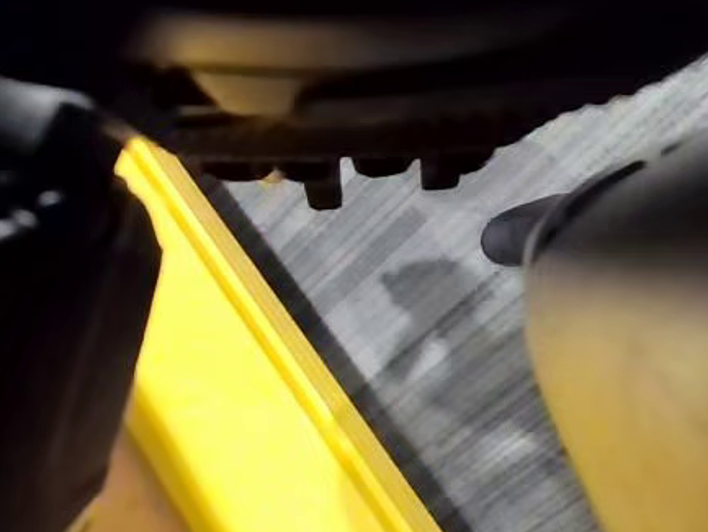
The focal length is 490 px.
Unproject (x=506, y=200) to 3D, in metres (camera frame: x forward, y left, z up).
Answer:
(0.631, -0.186, 0.080)

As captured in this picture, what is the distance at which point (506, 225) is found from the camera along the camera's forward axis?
0.594m

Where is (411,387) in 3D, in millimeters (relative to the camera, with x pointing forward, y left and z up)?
(650, -73, -156)

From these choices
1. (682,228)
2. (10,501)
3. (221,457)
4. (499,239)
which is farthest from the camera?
(499,239)

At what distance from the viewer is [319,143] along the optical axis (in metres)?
0.065

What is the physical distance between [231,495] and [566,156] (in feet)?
1.752

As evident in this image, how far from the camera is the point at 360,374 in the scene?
0.664 m

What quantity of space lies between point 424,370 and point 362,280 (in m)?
0.140

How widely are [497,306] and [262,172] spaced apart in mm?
564

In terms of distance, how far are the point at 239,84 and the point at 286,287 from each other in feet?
2.118

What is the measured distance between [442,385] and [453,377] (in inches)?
0.70

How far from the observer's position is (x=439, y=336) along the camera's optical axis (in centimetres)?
64.5

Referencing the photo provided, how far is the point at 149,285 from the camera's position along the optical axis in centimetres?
6.5

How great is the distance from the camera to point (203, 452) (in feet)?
1.551

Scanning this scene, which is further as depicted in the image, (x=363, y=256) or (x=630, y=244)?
(x=363, y=256)

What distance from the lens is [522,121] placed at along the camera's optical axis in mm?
66

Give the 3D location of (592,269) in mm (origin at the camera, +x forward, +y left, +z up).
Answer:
(112, -51, -1)

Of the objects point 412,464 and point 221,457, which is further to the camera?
point 412,464

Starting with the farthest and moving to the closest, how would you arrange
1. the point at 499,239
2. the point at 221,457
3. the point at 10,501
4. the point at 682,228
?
the point at 499,239 → the point at 221,457 → the point at 682,228 → the point at 10,501

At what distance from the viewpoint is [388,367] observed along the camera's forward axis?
657 millimetres

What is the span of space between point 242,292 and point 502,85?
0.438 metres

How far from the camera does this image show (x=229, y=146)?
6.2cm

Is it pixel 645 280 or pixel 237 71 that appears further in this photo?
pixel 645 280
